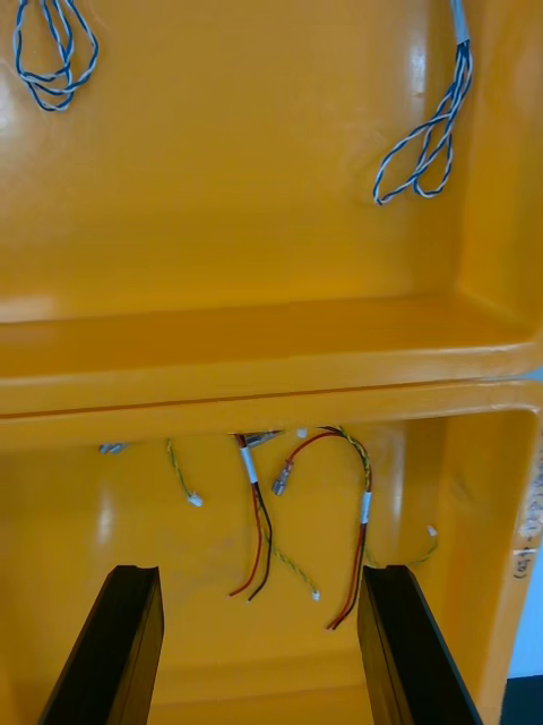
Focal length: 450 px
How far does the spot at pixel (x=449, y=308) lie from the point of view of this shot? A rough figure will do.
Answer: About 22 centimeters.
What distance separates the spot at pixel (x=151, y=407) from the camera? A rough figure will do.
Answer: About 17 centimeters.
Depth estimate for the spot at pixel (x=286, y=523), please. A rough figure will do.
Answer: About 28 centimeters.
